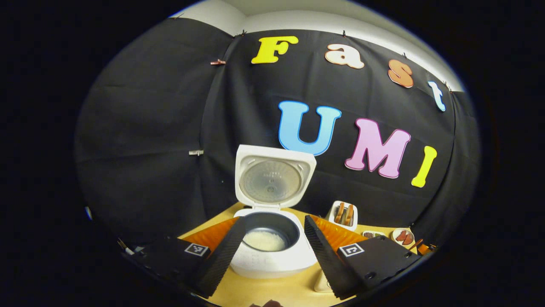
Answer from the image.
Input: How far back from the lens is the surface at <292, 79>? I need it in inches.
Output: ~24.8in
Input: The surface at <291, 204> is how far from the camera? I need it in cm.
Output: ~48.0cm
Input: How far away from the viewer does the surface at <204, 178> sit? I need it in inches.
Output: ~33.0in
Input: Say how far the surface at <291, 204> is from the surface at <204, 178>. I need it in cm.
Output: ~65.2cm
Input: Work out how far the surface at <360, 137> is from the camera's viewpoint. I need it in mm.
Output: ~575mm
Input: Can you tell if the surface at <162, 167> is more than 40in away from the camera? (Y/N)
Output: N
